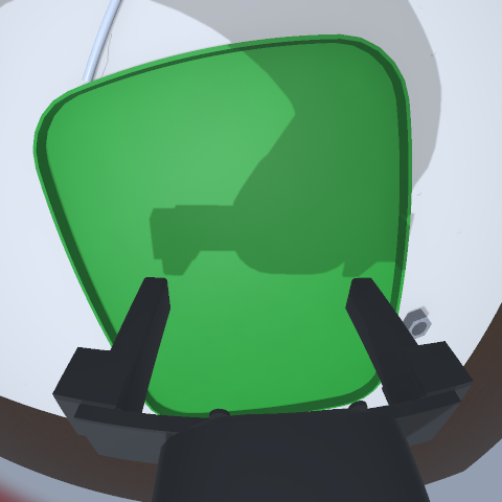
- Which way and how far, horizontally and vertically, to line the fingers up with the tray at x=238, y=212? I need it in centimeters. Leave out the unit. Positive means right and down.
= (-1.1, -3.4)
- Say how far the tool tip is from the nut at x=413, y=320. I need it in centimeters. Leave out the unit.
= 12.0
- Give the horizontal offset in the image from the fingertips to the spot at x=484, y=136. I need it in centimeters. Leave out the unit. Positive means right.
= +14.1
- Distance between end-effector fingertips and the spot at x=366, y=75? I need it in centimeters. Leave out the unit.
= 12.2
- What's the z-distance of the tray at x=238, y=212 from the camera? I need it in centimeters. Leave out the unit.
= 15.3
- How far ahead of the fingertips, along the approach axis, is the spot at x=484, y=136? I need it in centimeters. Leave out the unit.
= 2.3
